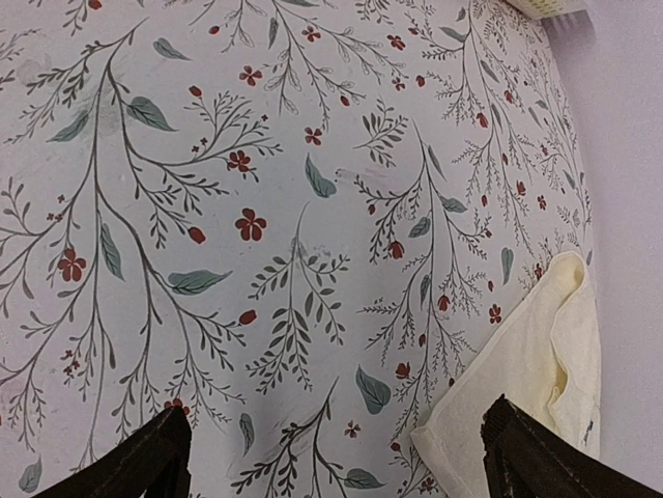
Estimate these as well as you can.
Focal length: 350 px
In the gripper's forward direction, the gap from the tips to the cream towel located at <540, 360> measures 14.4 centimetres.
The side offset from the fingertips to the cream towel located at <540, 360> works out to 19.2 centimetres right.
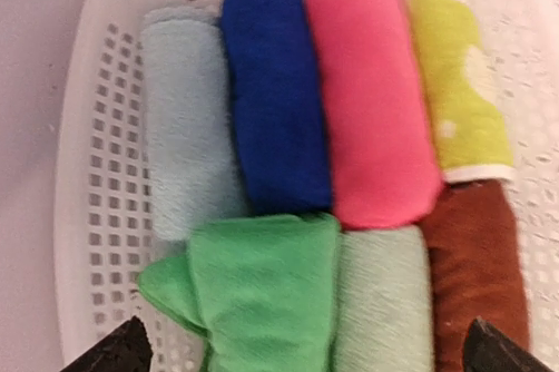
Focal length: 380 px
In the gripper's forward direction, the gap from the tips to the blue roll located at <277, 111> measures 12.3 centimetres.
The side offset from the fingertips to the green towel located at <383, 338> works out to 3.8 centimetres right.
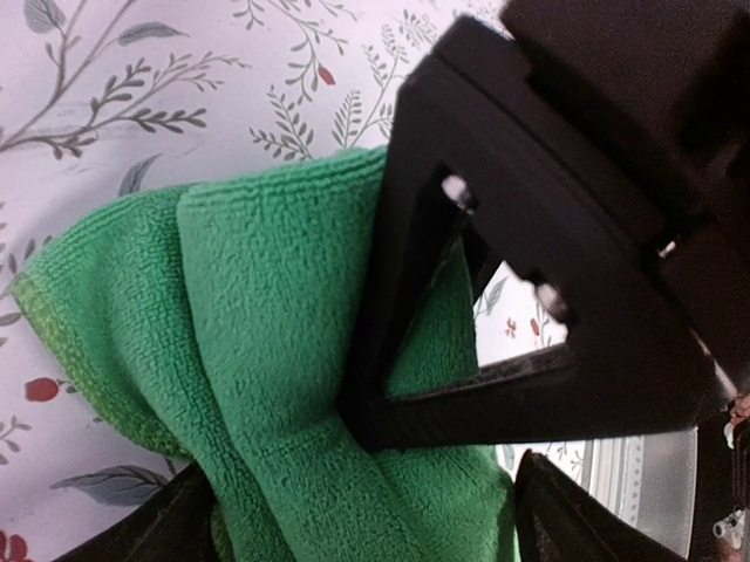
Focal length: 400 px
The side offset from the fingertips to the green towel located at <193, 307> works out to 3.7 centimetres left.
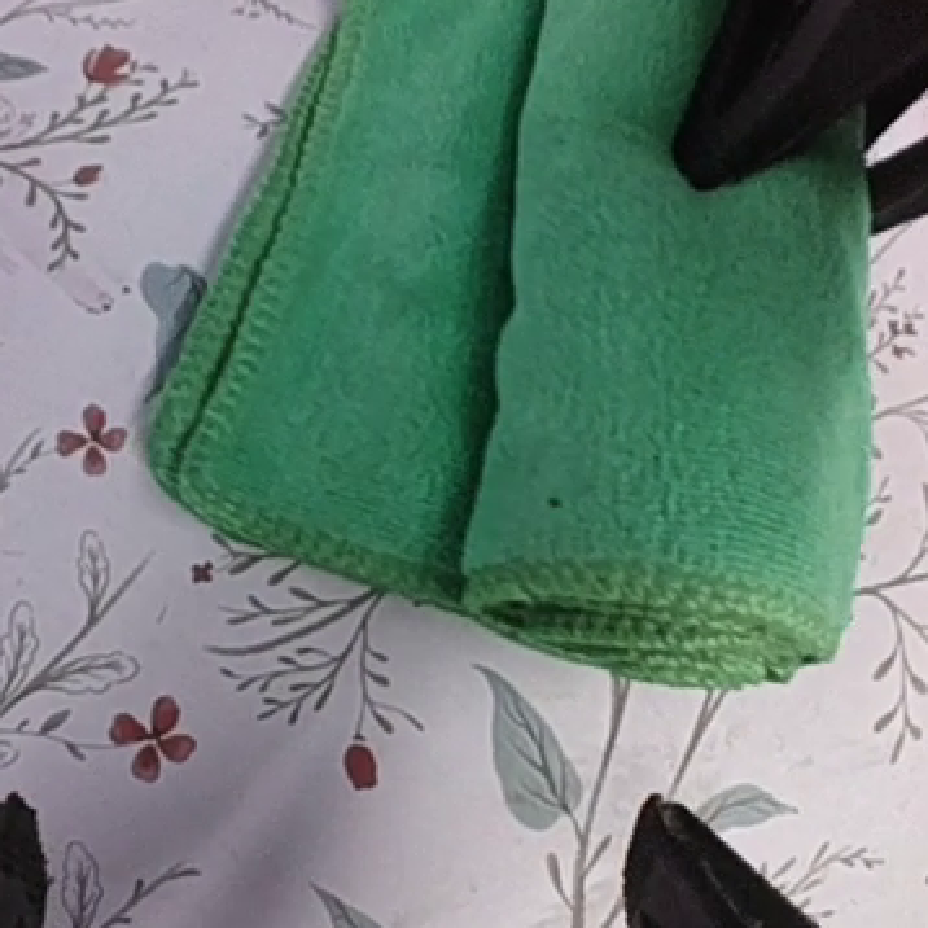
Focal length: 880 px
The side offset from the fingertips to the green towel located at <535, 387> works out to 3.0 centimetres right.
